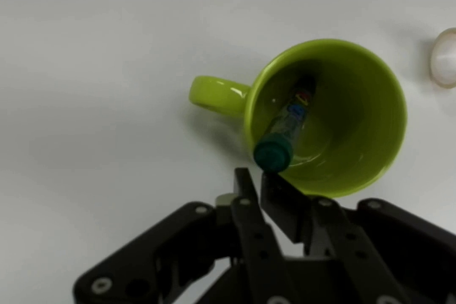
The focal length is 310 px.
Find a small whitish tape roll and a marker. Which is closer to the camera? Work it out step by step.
Small whitish tape roll: at (450, 59), depth ~ 22.6 cm
Marker: at (291, 116), depth ~ 18.1 cm
Compare the depths: 18.1 < 22.6
Closer to the camera: marker
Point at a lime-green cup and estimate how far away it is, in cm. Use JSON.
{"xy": [372, 126], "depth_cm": 18.8}
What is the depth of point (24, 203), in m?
0.273
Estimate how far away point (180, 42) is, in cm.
25.4
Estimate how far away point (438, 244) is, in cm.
10.0
